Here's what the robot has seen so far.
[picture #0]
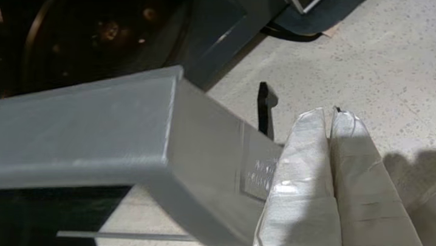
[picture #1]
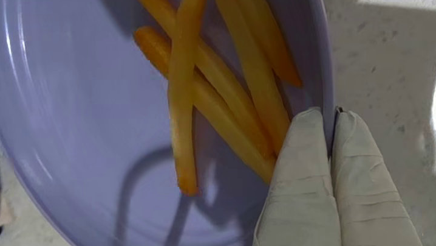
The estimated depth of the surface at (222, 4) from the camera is 16.9 cm.
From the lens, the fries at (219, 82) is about 17.5 cm away.
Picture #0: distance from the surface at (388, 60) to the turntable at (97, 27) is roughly 37.9 cm
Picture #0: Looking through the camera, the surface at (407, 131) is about 34.6 cm away.
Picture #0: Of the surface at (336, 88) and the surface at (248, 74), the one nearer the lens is the surface at (336, 88).
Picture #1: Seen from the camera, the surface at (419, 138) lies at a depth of 18.4 cm.
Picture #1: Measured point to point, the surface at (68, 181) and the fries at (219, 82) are 10.2 cm apart.
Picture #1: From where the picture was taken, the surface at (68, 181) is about 21.9 cm away.
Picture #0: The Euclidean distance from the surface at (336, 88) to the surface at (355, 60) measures 3.6 cm.
